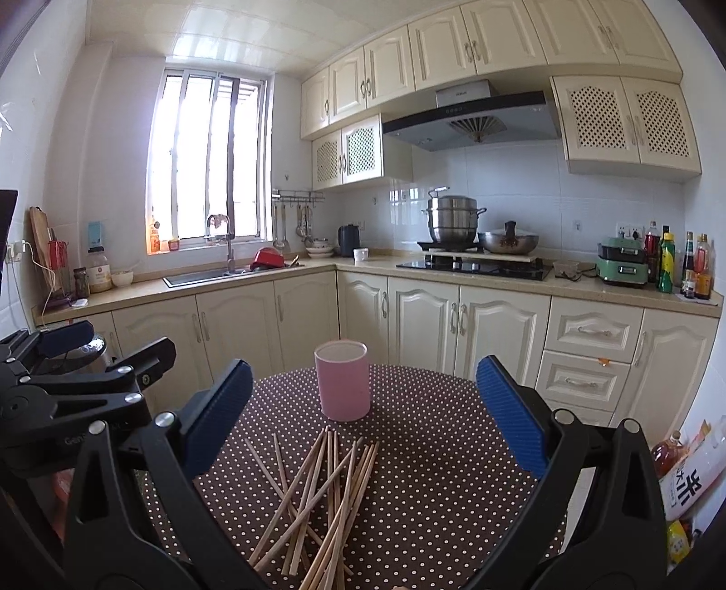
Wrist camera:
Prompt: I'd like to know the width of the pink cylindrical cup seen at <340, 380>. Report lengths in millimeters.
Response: ~77mm.

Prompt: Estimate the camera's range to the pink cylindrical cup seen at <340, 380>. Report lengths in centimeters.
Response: ~38.1cm.

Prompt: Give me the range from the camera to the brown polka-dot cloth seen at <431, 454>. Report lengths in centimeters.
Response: ~30.9cm.

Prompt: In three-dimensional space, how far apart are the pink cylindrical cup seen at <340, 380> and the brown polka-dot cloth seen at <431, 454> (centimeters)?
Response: ~16.5cm.

